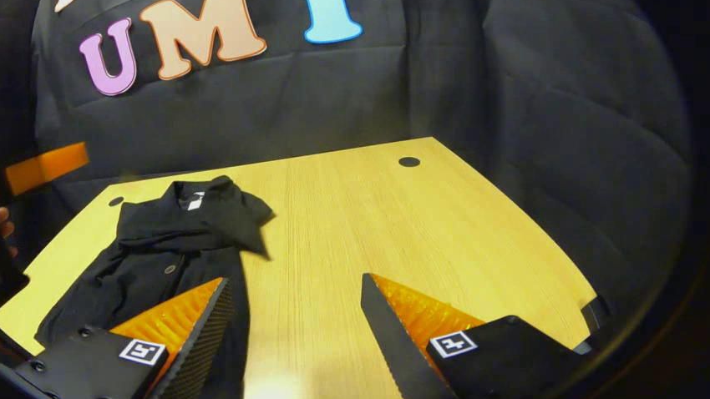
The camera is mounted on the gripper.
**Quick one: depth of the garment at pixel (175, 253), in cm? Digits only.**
37.3

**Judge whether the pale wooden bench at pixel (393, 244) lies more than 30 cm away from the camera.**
yep

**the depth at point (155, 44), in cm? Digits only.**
54.0

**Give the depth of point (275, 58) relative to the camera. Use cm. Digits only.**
64.5

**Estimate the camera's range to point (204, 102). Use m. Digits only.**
0.684

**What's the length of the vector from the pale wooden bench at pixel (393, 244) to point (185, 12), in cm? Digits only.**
86.7

